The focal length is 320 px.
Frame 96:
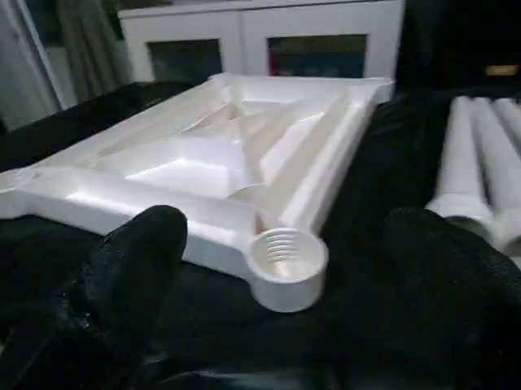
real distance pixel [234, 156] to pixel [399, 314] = 12 in.
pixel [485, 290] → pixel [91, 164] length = 18 in.
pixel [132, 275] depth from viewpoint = 3 in.
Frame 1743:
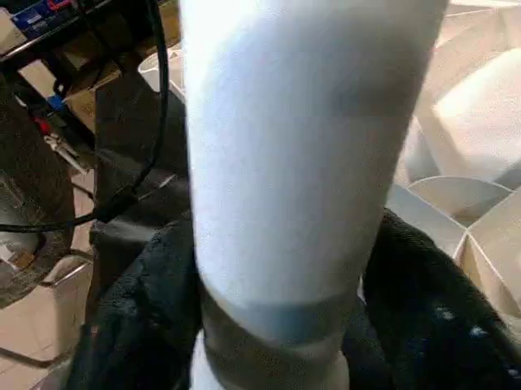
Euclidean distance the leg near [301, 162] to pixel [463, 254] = 6 in.
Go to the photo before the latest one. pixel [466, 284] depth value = 3 in.
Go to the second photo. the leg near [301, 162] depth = 2 in.
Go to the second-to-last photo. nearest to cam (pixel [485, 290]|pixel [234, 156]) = Pixel [485, 290].
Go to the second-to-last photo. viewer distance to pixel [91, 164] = 17 in.
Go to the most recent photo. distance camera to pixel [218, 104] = 2 in.
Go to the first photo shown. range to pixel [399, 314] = 9 in.
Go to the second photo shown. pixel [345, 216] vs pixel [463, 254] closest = Pixel [345, 216].
